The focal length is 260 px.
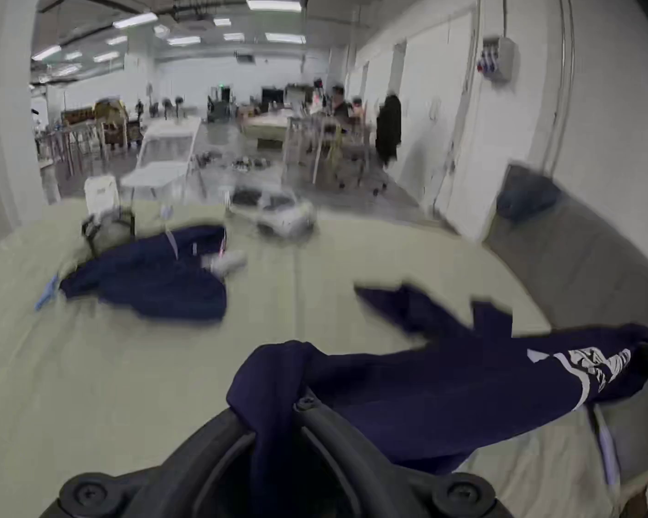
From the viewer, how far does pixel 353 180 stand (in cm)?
328.6

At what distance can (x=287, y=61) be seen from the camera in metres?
5.075

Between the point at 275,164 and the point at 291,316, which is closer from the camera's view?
the point at 291,316

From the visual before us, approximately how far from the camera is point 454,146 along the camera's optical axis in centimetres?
222.6

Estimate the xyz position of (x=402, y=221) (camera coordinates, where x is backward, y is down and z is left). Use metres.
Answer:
(-2.404, -0.358, -0.741)

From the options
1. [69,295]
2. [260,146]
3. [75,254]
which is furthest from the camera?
[260,146]

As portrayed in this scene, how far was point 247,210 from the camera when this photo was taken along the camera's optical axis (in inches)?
28.52

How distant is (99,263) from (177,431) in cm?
36.9

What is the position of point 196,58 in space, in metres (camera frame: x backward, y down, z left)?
(-4.560, -4.919, 2.741)

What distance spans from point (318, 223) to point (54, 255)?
32.07 inches

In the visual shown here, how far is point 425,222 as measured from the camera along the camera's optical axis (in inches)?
97.10

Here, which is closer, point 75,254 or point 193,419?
point 193,419

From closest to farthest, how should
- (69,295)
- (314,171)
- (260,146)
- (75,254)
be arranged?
(69,295)
(75,254)
(314,171)
(260,146)

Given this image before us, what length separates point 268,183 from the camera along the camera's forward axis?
2.635m

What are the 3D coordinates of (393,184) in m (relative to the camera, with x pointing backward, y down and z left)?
(-3.519, -1.036, -0.980)

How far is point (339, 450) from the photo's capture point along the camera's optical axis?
6.4cm

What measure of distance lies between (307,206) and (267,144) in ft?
13.762

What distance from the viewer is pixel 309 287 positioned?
54.9 centimetres

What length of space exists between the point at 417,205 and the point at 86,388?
10.452 ft

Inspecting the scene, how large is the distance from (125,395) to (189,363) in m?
0.111

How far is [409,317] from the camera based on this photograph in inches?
19.86

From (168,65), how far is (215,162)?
422.0cm

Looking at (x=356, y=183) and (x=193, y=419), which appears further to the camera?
(x=356, y=183)
